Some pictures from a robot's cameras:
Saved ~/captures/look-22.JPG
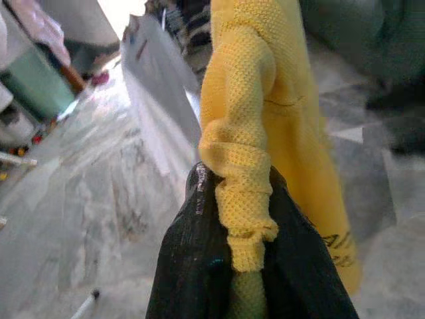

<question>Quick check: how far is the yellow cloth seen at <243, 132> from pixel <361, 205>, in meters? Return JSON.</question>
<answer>{"answer_m": 1.046}</answer>
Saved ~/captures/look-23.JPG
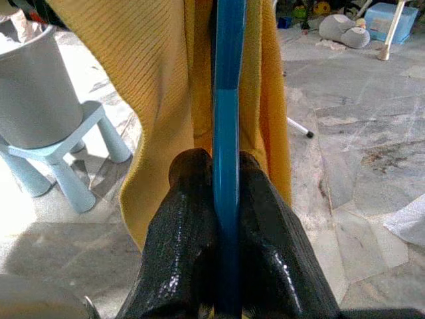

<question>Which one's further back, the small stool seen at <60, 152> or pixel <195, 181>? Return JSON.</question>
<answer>{"answer": "small stool seen at <60, 152>"}</answer>
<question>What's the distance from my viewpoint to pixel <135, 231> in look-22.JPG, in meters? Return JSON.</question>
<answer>{"answer_m": 1.167}</answer>
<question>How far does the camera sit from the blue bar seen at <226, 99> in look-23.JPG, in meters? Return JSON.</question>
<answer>{"answer_m": 0.076}</answer>
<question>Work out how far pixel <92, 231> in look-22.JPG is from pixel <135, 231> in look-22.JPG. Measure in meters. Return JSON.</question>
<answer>{"answer_m": 0.247}</answer>
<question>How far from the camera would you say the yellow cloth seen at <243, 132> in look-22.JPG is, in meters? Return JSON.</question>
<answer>{"answer_m": 0.066}</answer>
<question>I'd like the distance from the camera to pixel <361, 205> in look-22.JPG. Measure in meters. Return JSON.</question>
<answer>{"answer_m": 0.953}</answer>
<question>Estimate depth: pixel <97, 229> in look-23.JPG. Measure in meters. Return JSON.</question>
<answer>{"answer_m": 0.951}</answer>
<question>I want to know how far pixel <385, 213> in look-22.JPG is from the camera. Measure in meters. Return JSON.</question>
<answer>{"answer_m": 0.920}</answer>
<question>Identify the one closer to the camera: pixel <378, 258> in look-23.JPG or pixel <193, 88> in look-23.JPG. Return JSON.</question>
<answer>{"answer": "pixel <193, 88> in look-23.JPG"}</answer>
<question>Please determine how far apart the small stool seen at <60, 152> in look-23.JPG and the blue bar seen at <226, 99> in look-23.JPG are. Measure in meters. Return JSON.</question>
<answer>{"answer_m": 0.921}</answer>
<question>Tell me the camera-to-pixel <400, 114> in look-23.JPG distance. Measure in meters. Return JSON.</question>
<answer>{"answer_m": 1.262}</answer>
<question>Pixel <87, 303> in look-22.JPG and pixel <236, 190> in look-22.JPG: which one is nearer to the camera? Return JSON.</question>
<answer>{"answer": "pixel <236, 190> in look-22.JPG"}</answer>
